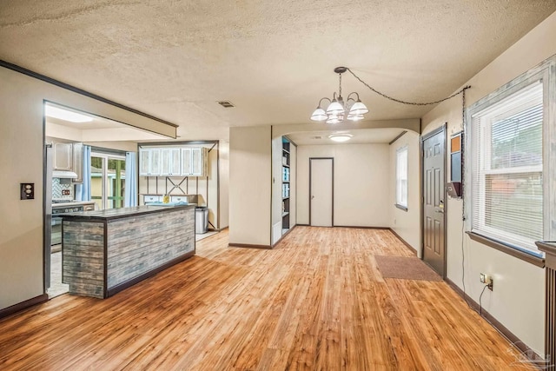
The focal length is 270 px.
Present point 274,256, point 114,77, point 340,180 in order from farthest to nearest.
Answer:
1. point 340,180
2. point 274,256
3. point 114,77

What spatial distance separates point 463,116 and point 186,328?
3701 mm

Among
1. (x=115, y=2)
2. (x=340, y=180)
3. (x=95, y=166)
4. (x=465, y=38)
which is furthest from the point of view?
(x=340, y=180)

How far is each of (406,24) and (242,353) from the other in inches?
109

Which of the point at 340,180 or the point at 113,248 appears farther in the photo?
the point at 340,180

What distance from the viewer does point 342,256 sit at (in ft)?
15.9

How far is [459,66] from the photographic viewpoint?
264 cm

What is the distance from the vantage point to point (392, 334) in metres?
2.34

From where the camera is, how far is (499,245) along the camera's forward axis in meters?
2.37

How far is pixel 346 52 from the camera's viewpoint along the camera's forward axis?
2.35 m

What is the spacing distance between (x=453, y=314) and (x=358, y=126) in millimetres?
3315

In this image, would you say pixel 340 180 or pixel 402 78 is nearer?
pixel 402 78

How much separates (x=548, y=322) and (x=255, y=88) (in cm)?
324

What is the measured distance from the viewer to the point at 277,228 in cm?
591

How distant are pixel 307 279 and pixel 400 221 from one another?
3.60m

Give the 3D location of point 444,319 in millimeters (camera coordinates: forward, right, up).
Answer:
(2609, 1630, -1310)

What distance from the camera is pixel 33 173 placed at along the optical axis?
2846 millimetres

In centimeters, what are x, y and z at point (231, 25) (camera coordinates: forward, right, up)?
(198, -35, 119)

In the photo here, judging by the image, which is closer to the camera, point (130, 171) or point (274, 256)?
point (274, 256)

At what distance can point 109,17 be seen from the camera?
190 centimetres

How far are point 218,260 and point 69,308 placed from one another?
2.15 meters

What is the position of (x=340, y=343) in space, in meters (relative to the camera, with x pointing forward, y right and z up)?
(2.21, 0.52, -1.31)

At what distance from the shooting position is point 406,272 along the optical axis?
4023 millimetres
